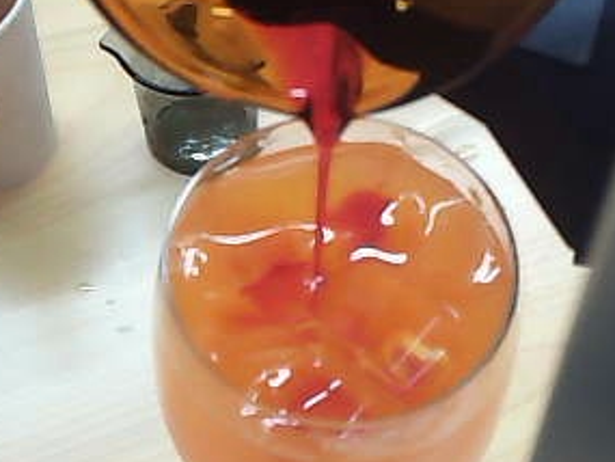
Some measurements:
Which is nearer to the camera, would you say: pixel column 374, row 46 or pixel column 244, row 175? pixel column 374, row 46
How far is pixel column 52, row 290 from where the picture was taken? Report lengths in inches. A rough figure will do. 15
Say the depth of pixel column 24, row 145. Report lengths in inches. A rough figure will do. 16
